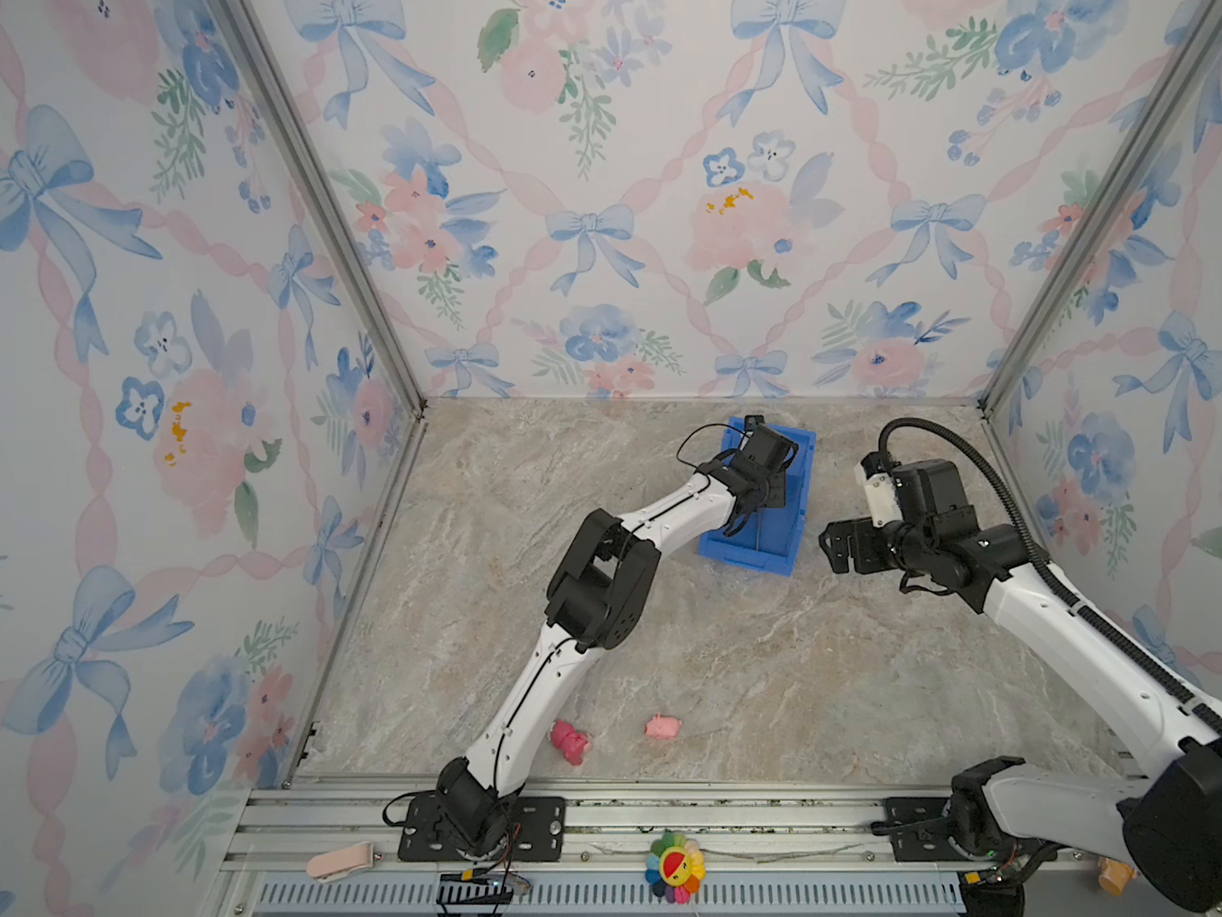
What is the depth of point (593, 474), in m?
1.11
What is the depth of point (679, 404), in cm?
122.4
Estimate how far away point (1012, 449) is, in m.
1.20
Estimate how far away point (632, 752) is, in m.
0.82
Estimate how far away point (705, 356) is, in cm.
118.0
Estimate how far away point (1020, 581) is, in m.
0.54
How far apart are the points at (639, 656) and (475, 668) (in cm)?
24.3
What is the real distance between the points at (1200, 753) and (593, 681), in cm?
67.5
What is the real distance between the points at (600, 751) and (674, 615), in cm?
22.1
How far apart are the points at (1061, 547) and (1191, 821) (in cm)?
74.4
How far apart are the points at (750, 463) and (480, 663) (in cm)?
49.7
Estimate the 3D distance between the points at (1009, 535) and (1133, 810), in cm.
23.3
